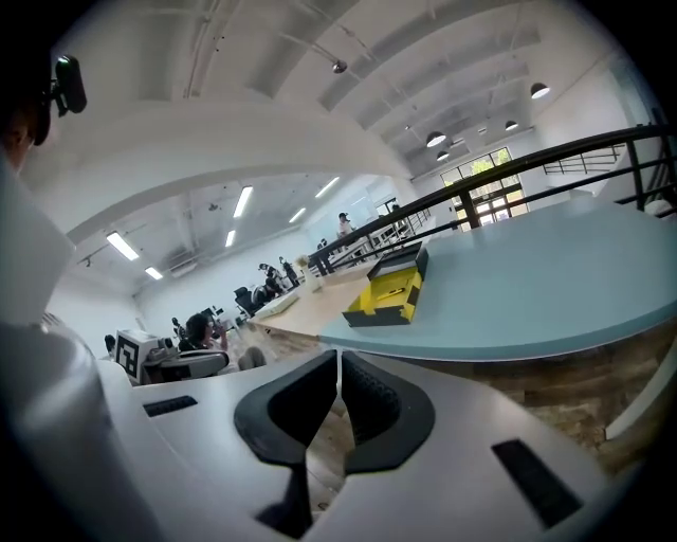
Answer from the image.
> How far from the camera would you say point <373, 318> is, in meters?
0.448 meters
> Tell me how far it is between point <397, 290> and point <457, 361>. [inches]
12.1 inches
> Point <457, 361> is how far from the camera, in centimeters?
24.8 centimeters
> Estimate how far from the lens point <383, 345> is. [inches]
14.6 inches
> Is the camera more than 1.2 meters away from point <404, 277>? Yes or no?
no
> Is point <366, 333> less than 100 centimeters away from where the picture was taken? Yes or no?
yes
